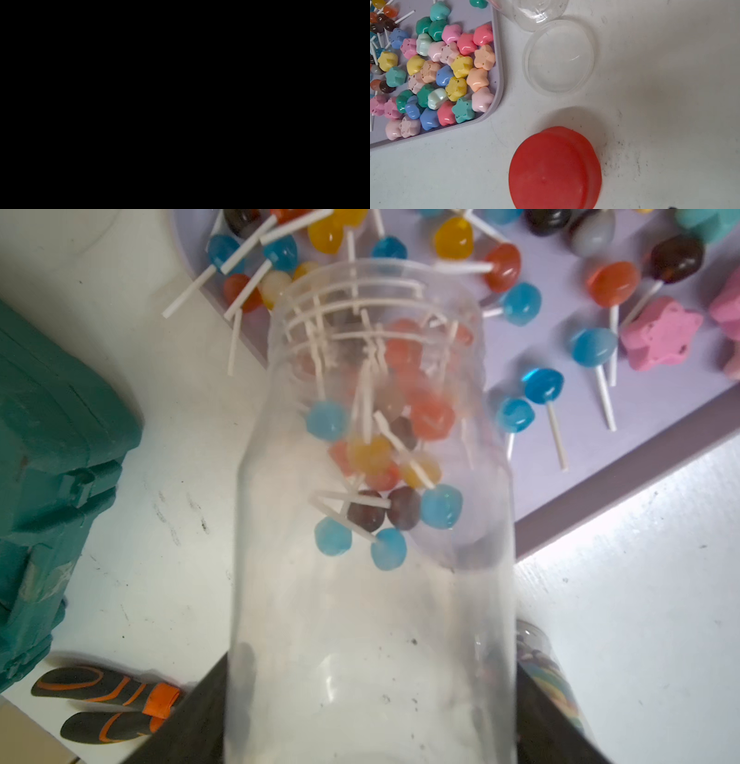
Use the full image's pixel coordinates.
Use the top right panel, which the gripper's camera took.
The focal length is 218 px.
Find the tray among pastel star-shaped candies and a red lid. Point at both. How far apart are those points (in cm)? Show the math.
Tray among pastel star-shaped candies: at (444, 70), depth ~ 23.2 cm
Red lid: at (553, 179), depth ~ 15.7 cm
Gap across the image ~ 14.4 cm
Depth gap = 23.2 - 15.7 = 7.5 cm
Distance = sqrt(gap across the image**2 + depth gap**2) = sqrt(14.4**2 + 7.5**2) = 16.2 cm
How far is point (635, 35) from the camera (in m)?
0.181
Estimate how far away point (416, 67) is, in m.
0.250
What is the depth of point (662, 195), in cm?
15.8
